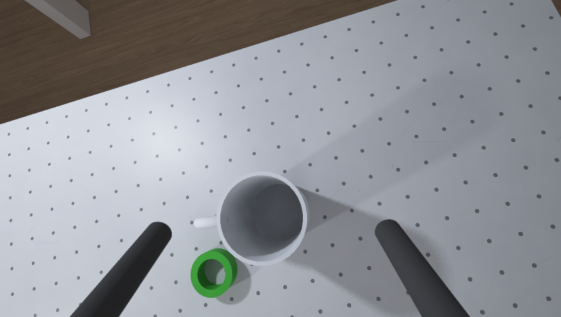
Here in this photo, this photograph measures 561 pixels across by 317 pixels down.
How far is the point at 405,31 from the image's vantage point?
310 mm

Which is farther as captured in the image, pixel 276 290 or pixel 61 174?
pixel 61 174

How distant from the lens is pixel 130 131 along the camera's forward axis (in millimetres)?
336

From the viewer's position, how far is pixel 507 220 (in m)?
0.259

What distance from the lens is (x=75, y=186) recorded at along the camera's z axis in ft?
1.091

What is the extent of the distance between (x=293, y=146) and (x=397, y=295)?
0.197m

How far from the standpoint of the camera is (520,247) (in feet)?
0.831

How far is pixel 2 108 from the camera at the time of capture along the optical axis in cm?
126.9

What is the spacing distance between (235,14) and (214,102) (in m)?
1.060

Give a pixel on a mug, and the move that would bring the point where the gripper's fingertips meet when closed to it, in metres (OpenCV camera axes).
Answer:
[260,218], offset (-0.020, 0.034, 0.160)

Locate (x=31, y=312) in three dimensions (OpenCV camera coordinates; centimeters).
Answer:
(-31.2, 19.3, 31.0)

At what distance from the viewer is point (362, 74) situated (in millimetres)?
307

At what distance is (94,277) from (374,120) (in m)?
0.394

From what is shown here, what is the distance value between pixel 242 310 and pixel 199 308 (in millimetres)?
51

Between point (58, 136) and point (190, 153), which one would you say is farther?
point (58, 136)

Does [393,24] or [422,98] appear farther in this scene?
[393,24]

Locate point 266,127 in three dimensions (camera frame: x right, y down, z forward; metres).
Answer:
(-0.018, -0.040, 0.312)

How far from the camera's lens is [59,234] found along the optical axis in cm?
32.3
